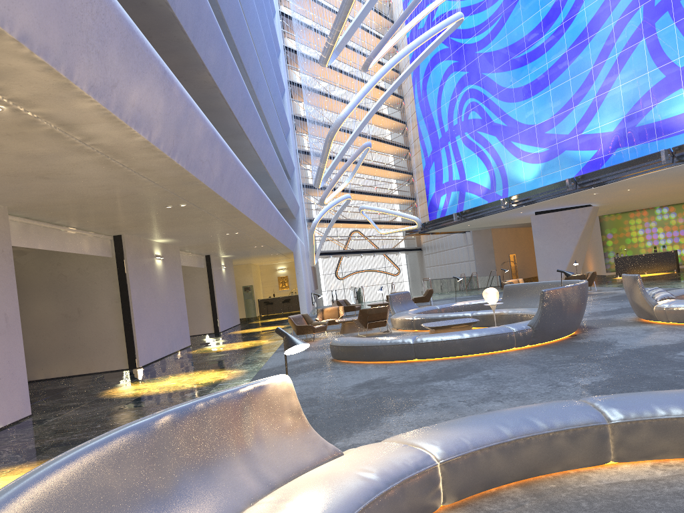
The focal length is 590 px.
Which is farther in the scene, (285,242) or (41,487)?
(285,242)

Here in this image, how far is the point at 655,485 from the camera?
3826 mm

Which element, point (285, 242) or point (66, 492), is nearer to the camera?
point (66, 492)

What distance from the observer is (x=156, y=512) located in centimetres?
275

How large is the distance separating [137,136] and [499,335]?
6645mm

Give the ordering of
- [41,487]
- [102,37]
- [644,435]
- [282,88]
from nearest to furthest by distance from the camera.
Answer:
[41,487]
[644,435]
[102,37]
[282,88]

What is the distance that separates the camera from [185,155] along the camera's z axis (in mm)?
8402

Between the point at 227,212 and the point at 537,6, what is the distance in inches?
864

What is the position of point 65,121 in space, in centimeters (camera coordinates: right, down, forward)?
(-273, -153, 585)

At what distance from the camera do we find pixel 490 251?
150ft

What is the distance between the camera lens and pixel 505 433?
4078mm

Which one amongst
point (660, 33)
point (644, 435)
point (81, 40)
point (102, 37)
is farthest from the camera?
point (660, 33)

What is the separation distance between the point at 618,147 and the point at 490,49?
35.7 feet

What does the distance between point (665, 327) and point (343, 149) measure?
1945 centimetres

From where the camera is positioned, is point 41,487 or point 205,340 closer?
point 41,487

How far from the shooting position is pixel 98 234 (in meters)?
14.2

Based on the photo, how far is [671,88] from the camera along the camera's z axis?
21716 millimetres

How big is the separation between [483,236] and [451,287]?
7.63 metres

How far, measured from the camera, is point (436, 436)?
13.3ft

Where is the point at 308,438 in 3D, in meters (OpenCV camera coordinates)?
(-0.22, 1.06, 3.88)

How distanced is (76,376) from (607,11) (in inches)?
940

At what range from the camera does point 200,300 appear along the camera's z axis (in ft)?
85.0

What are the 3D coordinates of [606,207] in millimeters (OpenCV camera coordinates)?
(15132, -3971, 33909)
